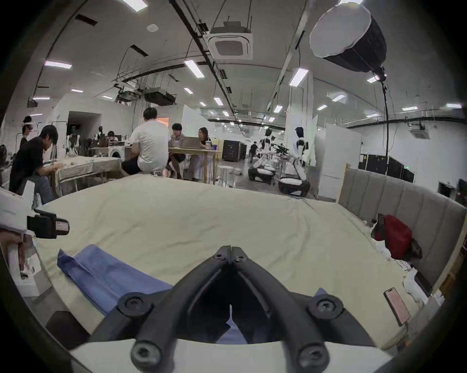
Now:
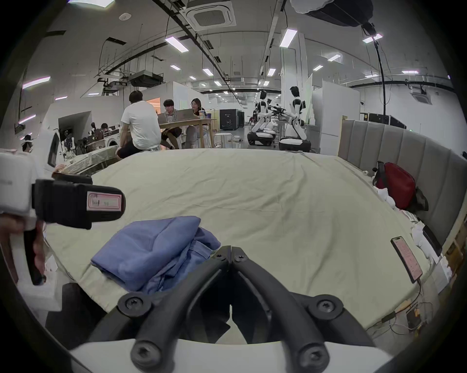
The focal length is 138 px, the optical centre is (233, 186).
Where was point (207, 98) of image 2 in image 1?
[213, 126]
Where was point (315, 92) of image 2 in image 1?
[318, 132]
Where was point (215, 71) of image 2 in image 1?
[225, 101]
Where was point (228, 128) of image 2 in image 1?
[230, 159]
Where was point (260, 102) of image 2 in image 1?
[264, 139]
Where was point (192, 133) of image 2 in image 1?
[195, 161]
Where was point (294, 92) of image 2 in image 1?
[299, 133]
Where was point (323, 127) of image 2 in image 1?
[324, 169]
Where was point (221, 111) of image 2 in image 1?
[225, 141]
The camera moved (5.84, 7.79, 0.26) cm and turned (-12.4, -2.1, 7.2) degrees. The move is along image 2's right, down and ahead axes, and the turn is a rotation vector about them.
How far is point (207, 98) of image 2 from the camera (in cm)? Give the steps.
Match in image 1: (213, 126)
Lens distortion: too large to triangulate
Depth by eye ≈ 698.5 cm
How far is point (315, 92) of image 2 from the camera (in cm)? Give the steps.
Match in image 1: (318, 132)
Lens distortion: too large to triangulate
Depth by eye ≈ 252.6 cm
